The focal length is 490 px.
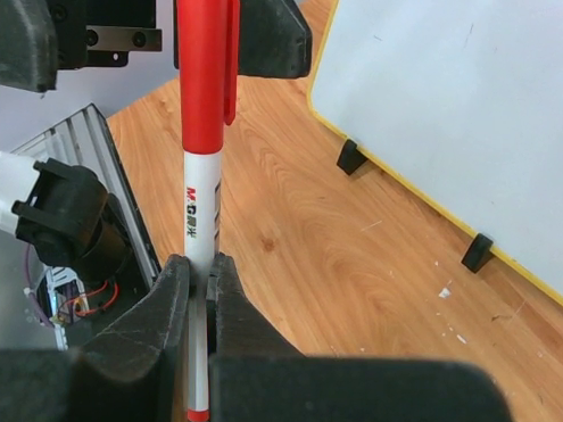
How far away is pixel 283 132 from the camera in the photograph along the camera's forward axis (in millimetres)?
593

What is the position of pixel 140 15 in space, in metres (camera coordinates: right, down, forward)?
(-0.056, -0.078, 0.189)

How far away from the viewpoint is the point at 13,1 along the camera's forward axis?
3.62 inches

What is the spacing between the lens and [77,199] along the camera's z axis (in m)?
0.434

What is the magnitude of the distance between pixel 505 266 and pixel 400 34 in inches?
8.71

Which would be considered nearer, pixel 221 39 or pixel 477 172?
pixel 221 39

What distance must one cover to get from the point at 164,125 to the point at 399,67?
13.37 inches

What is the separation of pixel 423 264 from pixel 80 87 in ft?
1.816

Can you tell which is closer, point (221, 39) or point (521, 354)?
point (221, 39)

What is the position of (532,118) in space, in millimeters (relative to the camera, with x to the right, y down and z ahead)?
(180, -67, 374)

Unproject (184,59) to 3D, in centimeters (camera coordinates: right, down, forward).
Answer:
(-2.3, -3.6, 11.4)

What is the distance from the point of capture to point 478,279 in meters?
0.436

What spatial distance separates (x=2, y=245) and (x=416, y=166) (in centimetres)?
52.9

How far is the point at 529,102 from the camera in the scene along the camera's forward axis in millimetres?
374

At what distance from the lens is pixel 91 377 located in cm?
3.9

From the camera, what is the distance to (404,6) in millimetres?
443

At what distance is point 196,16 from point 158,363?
7.7 cm

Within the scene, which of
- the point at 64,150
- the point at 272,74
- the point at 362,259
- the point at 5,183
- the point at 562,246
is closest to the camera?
the point at 272,74

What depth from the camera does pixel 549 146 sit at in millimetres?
370

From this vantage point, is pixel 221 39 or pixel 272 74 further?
pixel 272 74

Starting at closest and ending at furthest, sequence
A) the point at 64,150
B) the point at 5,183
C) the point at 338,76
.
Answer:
the point at 5,183 < the point at 338,76 < the point at 64,150

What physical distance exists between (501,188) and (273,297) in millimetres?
218

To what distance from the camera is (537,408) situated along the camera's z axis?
37.3 centimetres
